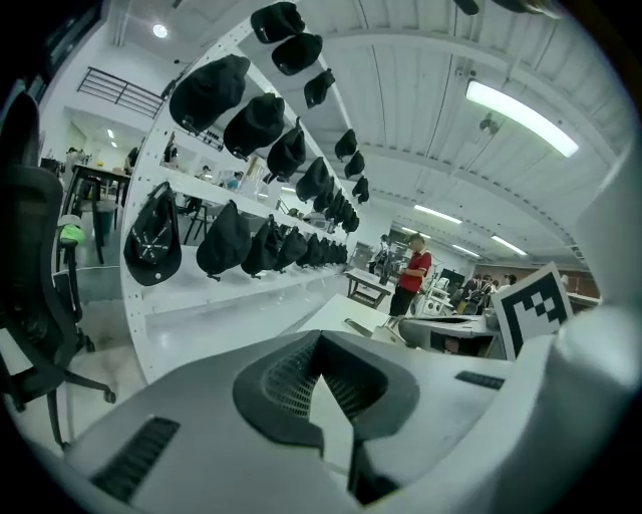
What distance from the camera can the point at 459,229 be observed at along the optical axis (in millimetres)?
3784

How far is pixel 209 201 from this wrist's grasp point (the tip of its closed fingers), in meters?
0.482

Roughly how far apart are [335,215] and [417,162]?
215.5cm

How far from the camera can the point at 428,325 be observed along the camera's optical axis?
0.136 meters

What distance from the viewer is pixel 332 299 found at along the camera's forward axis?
605mm

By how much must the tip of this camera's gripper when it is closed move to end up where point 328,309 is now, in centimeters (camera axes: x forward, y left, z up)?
(39.4, -2.4, -13.1)

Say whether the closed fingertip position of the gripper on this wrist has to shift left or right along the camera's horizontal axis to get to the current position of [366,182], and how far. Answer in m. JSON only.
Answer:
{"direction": "right", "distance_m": 0.531}

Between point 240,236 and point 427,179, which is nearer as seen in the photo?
point 240,236

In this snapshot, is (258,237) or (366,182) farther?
(366,182)

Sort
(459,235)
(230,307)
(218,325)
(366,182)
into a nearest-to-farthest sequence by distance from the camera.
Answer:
(218,325) → (230,307) → (366,182) → (459,235)

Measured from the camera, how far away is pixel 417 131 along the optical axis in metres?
1.559

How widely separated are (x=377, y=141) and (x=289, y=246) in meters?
2.654

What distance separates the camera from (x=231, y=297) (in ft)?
1.933

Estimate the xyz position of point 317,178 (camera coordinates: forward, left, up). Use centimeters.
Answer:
(73.0, 1.0, 40.4)

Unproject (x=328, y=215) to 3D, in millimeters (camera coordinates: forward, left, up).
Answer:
(1180, -73, 328)

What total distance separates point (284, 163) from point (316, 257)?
63.2 centimetres

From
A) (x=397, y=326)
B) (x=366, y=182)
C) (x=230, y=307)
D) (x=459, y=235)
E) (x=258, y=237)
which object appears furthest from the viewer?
(x=459, y=235)

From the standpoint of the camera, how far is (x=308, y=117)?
0.943 meters

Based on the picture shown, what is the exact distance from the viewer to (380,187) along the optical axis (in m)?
3.909

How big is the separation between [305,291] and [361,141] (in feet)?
9.257

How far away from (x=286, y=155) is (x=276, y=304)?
1.535m

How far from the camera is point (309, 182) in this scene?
72.9cm

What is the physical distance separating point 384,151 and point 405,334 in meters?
3.066

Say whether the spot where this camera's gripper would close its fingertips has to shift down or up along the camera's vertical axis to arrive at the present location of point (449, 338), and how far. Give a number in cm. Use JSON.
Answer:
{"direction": "down", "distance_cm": 3.2}

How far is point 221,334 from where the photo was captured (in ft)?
3.146

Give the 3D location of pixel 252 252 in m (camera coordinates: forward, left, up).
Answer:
(0.576, 0.268, 0.016)

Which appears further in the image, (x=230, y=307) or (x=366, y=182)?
(x=366, y=182)
